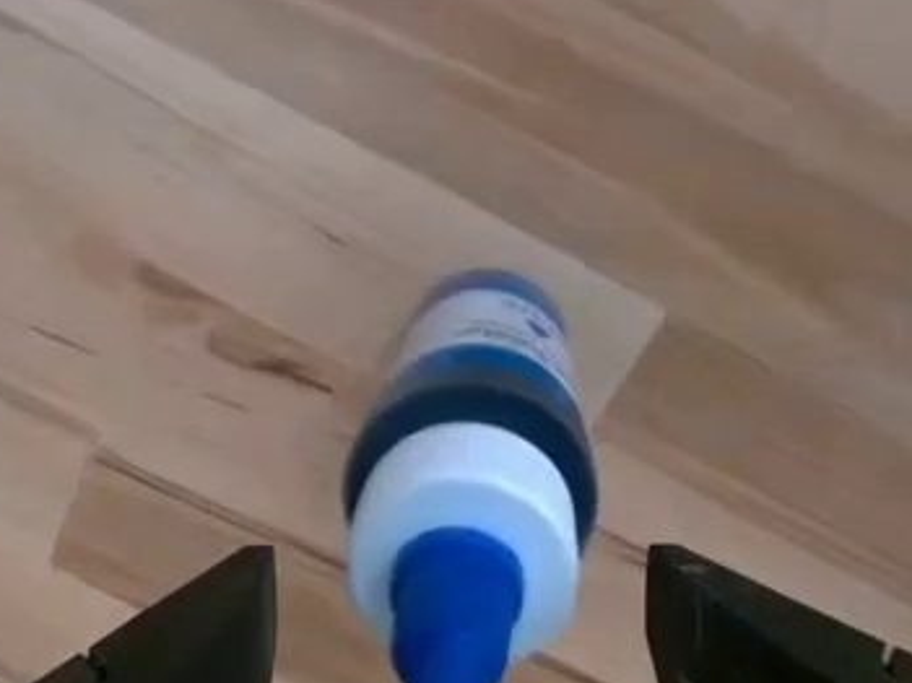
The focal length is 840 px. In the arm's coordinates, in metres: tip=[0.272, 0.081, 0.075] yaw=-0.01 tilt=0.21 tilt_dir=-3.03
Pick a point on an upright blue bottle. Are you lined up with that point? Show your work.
Upright blue bottle: at (471, 494)
Spot straight below the gripper: (474, 574)
Offset right in the picture ≈ 0.001 m
Offset up in the picture ≈ 0.017 m
Picture right, in the arm's axes = (cos(yaw), sin(yaw)) = (cos(-0.01), sin(-0.01)) = (1.000, -0.010)
Picture up, in the arm's axes = (-sin(yaw), cos(yaw)) = (0.010, 1.000)
Move = offset right · picture right + offset up · picture up = 0.001 · (1.000, -0.010) + 0.017 · (0.010, 1.000) = (0.001, 0.017) m
New position = tip + move = (0.272, 0.081) + (0.001, 0.017) = (0.273, 0.098) m
Length of the move = √(0.001² + 0.017²) = 0.017 m
Lined up (within 0.02 m)? 0.017 < 0.02, so yes
